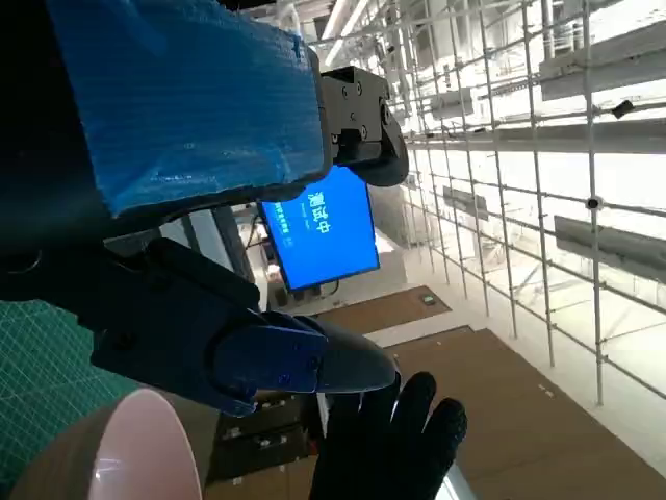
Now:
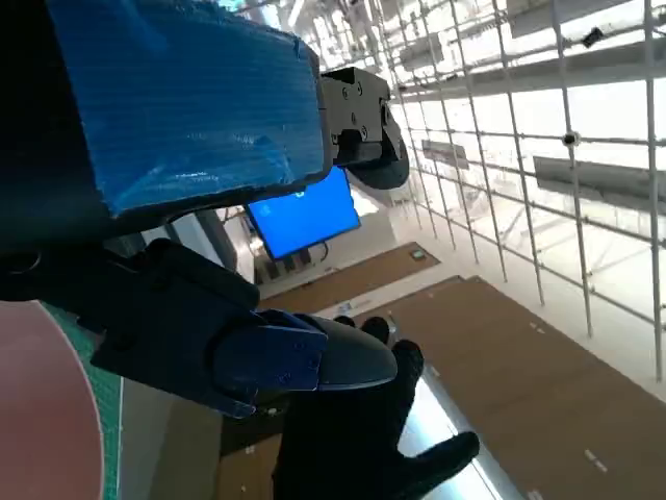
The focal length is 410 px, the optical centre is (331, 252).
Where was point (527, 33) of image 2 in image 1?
[557, 97]
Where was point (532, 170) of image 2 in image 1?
[552, 229]
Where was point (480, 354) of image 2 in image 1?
[484, 410]
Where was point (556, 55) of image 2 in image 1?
[585, 121]
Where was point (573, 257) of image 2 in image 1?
[588, 321]
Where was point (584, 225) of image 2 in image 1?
[601, 290]
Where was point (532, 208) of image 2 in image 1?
[549, 267]
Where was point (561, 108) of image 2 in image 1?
[586, 172]
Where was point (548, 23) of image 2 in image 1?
[579, 90]
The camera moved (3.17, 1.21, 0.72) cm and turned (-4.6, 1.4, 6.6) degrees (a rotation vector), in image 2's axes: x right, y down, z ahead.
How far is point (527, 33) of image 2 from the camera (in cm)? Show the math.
Same point in image 1: (557, 97)
Lens distortion: small
Without the rotation = (557, 97) rotated by (4.6, -1.4, -6.6) degrees = (531, 35)
Parallax in x = 531 - 527 = 4 px, too small to triangulate
Depth by eye ≈ 274.7 cm
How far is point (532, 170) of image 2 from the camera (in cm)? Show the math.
Same point in image 1: (552, 229)
Lens distortion: small
Without the rotation = (552, 229) rotated by (4.6, -1.4, -6.6) degrees = (535, 172)
Parallax in x = 535 - 532 = 3 px, too small to triangulate
Depth by eye ≈ 322.9 cm
